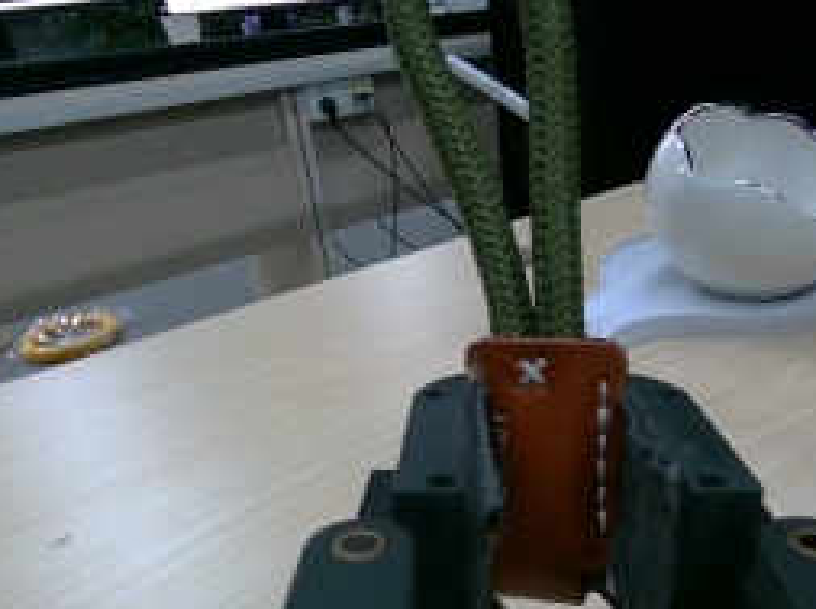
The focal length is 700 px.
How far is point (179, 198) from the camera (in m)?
1.504
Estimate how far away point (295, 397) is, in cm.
39.8
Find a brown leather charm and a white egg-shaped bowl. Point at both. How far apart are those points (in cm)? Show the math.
Brown leather charm: at (553, 378), depth ≈ 9.8 cm
White egg-shaped bowl: at (762, 191), depth ≈ 37.2 cm
Gap across the image ≈ 17.0 cm
Depth gap = 37.2 - 9.8 = 27.4 cm
Straight-line distance = √(gap across the image² + depth gap²) = √(17.0² + 27.4²) = 32.2 cm
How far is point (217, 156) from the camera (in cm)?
150.9
